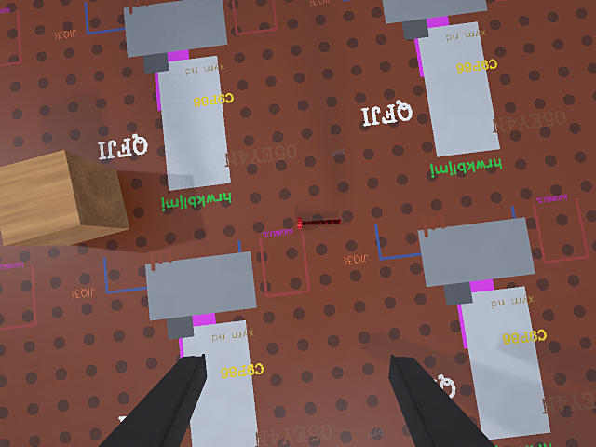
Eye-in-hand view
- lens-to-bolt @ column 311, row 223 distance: 159 mm.
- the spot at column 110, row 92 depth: 172 mm.
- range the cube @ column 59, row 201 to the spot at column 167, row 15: 131 mm.
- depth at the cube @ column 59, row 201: 130 mm.
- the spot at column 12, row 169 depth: 131 mm.
